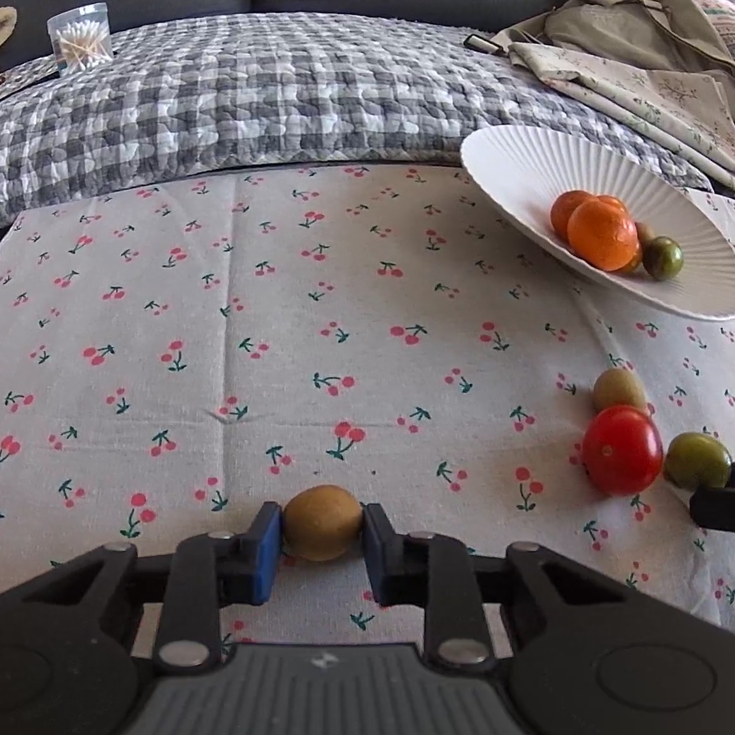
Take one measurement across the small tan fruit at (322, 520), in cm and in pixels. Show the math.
True size: about 2.4 cm
Endpoints: (322, 485), (322, 560)
Apparent size = 560 - 485 = 75 px
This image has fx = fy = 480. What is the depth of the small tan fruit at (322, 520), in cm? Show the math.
Distance from the camera = focal length * true size / apparent size = 480 * 2.4 / 75 = 15.4 cm
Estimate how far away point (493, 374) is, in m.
0.211
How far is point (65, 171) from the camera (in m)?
0.303
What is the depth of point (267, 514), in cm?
14.0
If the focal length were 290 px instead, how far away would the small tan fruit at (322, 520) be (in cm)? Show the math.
Distance from the camera = focal length * true size / apparent size = 290 * 2.4 / 75 = 9.3 cm
